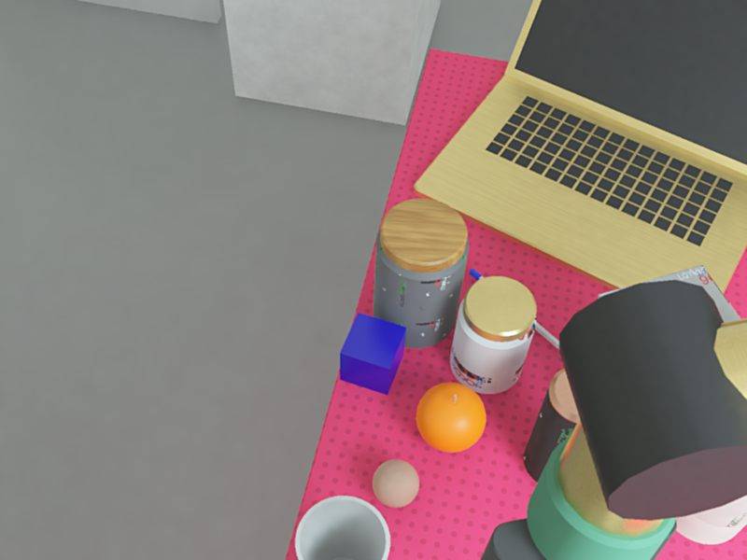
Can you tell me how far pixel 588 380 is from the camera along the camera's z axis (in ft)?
1.330

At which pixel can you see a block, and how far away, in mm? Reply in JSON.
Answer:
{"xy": [372, 353], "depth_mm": 825}

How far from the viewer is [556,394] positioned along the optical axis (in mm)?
708

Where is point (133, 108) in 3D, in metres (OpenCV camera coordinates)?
(-0.549, -0.393, 2.037)

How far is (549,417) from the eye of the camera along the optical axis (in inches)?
28.39

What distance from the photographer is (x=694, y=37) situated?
1017mm

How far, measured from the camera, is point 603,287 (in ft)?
3.081

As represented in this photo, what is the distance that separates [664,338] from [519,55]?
78.1 centimetres

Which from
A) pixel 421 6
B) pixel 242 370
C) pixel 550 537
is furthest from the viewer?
pixel 421 6

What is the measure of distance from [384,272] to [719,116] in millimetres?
480

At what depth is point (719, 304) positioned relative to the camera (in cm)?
71.4

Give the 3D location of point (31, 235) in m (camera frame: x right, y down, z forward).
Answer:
(-0.697, -0.090, 1.808)

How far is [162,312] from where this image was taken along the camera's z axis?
1.706m

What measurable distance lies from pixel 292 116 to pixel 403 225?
1.296 meters

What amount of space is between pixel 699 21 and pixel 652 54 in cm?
6.1

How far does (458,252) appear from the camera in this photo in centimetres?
78.5

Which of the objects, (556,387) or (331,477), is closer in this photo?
(556,387)

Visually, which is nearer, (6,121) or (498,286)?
(498,286)

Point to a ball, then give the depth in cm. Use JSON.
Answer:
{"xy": [395, 483], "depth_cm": 76.0}
